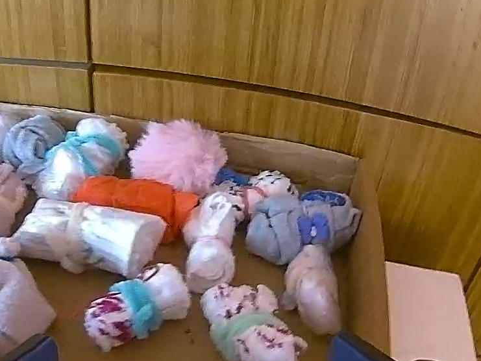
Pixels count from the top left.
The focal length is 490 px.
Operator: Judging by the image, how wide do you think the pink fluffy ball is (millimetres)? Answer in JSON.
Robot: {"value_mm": 51}
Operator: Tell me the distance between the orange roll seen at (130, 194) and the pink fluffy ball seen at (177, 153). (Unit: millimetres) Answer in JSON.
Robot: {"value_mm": 36}
